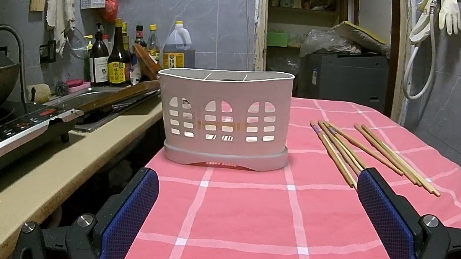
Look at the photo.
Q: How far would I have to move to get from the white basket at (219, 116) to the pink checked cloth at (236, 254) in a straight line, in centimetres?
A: Close to 17.4 centimetres.
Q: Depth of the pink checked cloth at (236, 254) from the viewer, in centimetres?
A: The depth is 16.7 centimetres.
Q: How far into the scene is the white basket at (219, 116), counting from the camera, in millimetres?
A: Depth: 298 millimetres.
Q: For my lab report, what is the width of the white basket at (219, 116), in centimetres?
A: My estimate is 17.6 centimetres.
